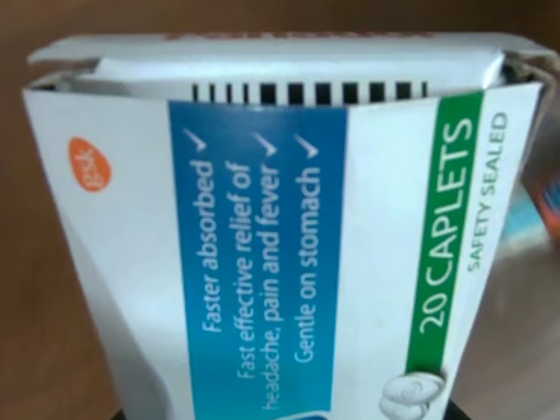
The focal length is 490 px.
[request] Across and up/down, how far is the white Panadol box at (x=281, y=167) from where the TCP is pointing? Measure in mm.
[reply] 0 to the left and 55 up
